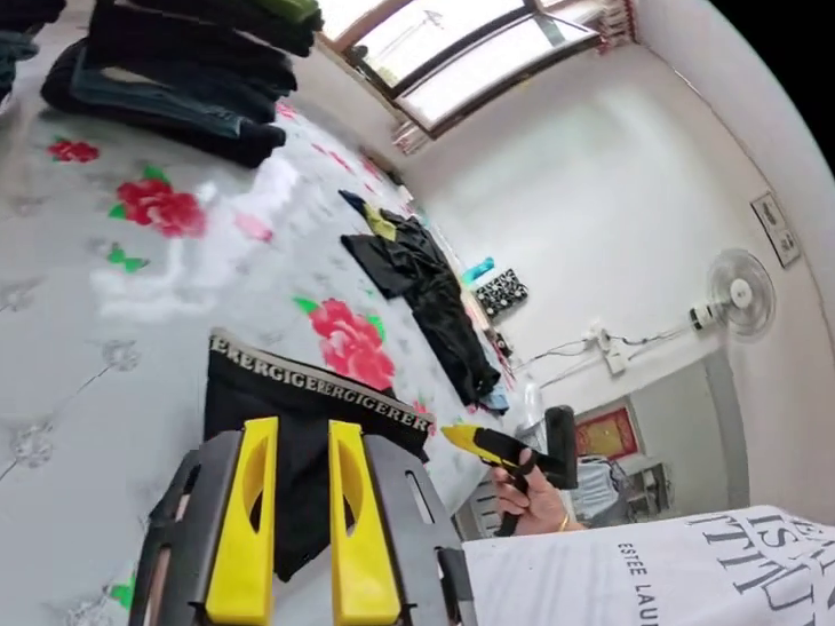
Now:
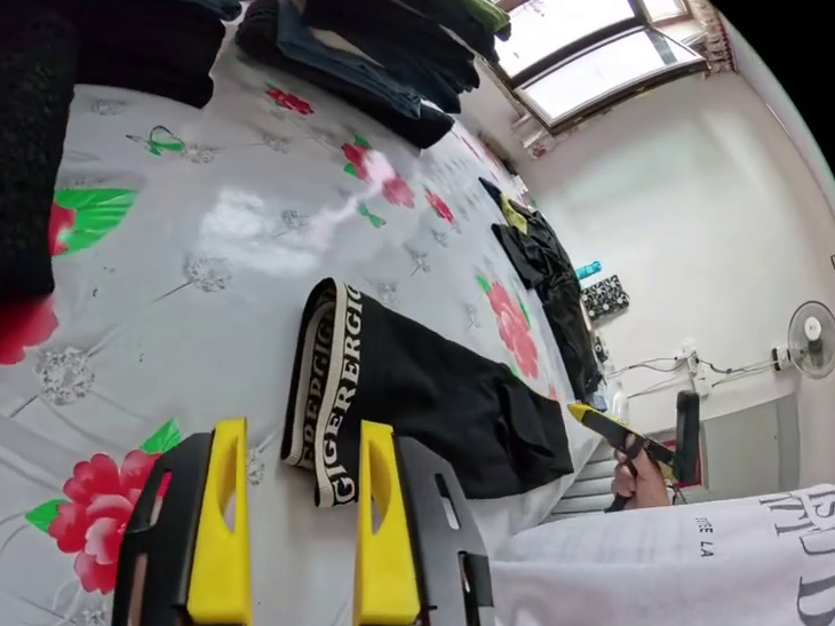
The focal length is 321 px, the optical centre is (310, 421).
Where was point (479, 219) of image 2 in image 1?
[323, 233]
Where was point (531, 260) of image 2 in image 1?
[398, 267]
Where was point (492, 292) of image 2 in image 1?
[320, 311]
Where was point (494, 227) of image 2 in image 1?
[344, 239]
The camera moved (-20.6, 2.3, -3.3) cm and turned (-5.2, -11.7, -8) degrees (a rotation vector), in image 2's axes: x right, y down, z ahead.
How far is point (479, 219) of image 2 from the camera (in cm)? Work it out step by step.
In image 1: (323, 233)
Lens distortion: too large to triangulate
Estimated depth ≈ 68.2 cm
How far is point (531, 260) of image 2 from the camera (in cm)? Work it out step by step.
In image 1: (398, 267)
Lens distortion: too large to triangulate
Estimated depth ≈ 84.7 cm
